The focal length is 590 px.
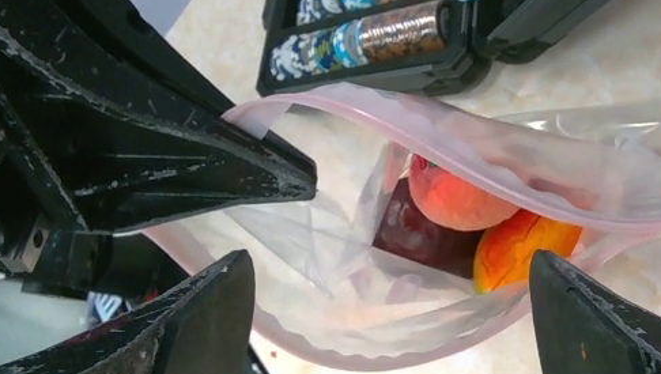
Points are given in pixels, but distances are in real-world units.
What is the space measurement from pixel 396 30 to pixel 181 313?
1.223ft

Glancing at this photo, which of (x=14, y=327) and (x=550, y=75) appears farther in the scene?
(x=14, y=327)

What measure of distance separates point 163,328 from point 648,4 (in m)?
0.418

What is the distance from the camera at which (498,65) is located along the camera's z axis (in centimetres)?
45.5

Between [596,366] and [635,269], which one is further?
[635,269]

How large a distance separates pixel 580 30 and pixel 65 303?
0.620 m

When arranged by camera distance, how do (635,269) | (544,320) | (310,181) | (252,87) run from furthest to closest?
(252,87) → (635,269) → (310,181) → (544,320)

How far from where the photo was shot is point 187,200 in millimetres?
214

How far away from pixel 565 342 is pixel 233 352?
0.228ft

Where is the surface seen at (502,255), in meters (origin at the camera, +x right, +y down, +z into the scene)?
(0.097, 0.038, 0.320)

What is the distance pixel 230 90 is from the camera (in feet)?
2.148

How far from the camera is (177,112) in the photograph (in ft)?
0.614

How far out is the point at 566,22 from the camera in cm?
34.0

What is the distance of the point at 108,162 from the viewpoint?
20.4 centimetres

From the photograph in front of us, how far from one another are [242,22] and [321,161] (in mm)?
238

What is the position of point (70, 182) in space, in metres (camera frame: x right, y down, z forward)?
(-0.082, -0.001, 0.198)

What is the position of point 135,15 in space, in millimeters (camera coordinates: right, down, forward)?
(-59, -53, 188)

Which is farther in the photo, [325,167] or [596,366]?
[325,167]

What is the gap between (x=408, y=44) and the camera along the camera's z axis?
1.440ft

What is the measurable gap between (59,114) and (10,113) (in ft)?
0.058

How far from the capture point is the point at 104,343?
9.2 centimetres

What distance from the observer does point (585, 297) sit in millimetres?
104

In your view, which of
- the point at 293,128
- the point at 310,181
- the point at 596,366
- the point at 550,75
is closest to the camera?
the point at 596,366
